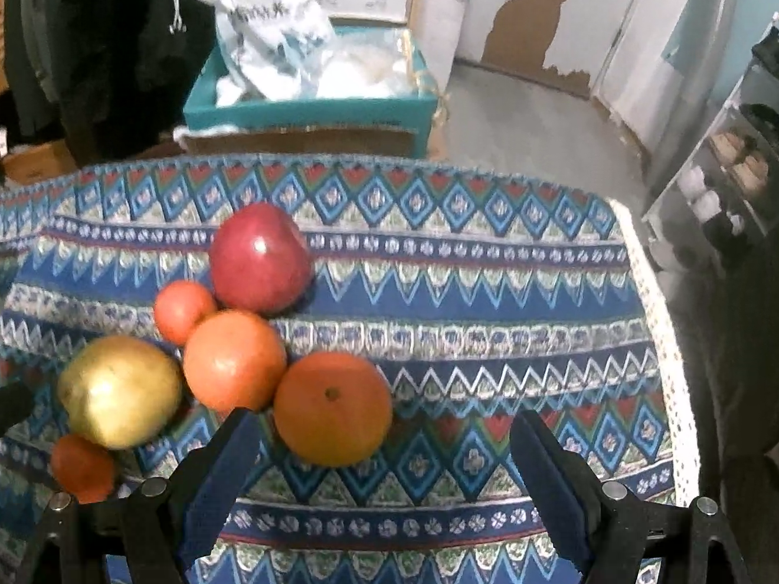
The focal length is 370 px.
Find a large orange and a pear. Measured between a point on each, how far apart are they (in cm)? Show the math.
Large orange: pixel (333, 409), depth ≈ 17.4 cm
Pear: pixel (120, 390), depth ≈ 15.5 cm
Offset across the image ≈ 11.7 cm
Depth offset = 17.4 - 15.5 = 1.9 cm
Straight-line distance = sqrt(offset across the image^2 + depth offset^2) = sqrt(11.7^2 + 1.9^2) = 11.9 cm
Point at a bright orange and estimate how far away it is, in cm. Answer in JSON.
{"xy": [234, 356], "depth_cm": 18.3}
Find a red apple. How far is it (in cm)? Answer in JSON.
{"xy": [260, 260], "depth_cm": 19.8}
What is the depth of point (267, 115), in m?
0.400
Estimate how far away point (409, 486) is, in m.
0.207
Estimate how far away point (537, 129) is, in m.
1.082
